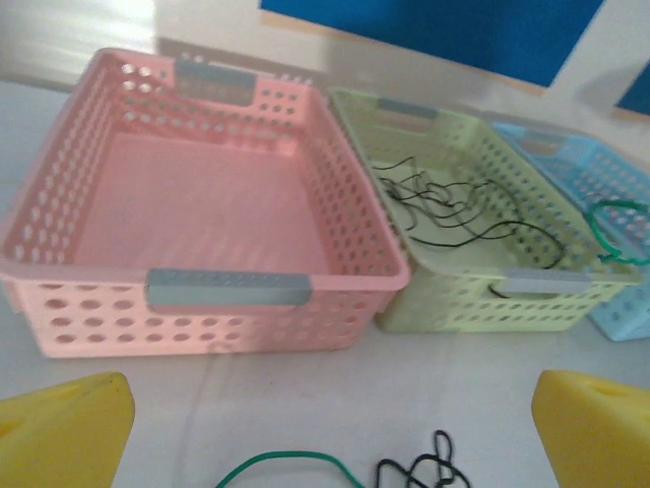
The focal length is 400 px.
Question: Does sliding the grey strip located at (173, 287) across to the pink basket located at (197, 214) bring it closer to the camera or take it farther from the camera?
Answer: Farther.

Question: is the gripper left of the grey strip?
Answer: No.

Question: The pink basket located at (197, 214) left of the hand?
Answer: Yes.

